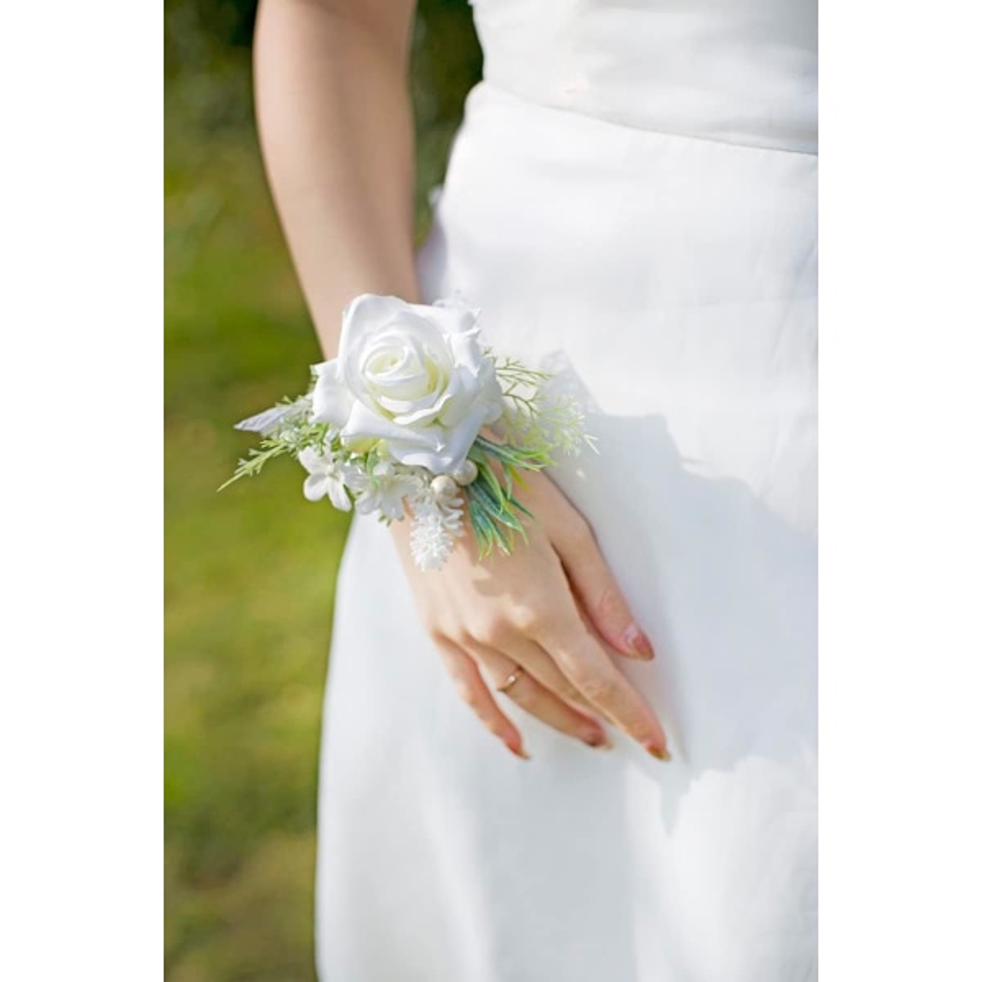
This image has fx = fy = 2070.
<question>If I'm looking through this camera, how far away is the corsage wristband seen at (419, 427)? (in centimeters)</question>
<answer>86.6 cm</answer>
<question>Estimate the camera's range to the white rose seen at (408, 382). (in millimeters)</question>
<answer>864 mm</answer>
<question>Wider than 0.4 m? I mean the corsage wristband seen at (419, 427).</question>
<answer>nope</answer>
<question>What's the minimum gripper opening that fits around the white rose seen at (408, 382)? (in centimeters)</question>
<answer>7.1 cm</answer>
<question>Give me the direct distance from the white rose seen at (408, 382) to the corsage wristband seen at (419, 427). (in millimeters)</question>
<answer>20 mm</answer>
